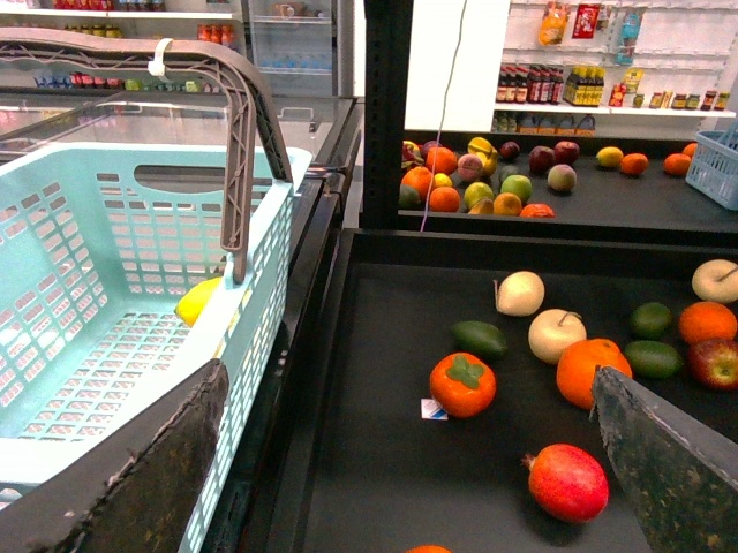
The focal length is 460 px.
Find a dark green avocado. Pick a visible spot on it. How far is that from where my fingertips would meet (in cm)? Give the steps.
Where the fingertips would meet: pixel (408, 378), depth ≈ 10.2 cm
Dark green avocado: pixel (479, 336), depth ≈ 69.4 cm
Ahead = object depth - fingertip depth = 69.4 - 10.2 = 59.2 cm
Right of the fingertips ≈ 15.9 cm
Down from the fingertips ≈ 6.2 cm
Straight-line distance = √(ahead² + right² + down²) = √(59.2² + 15.9² + 6.2²) = 61.6 cm
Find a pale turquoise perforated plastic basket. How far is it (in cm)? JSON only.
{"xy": [117, 242], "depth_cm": 51.3}
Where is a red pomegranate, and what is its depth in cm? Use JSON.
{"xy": [567, 482], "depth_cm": 46.7}
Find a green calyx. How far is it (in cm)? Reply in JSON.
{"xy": [464, 371], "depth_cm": 60.2}
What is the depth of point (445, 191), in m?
1.142
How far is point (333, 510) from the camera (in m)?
0.496
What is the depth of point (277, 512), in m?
0.414
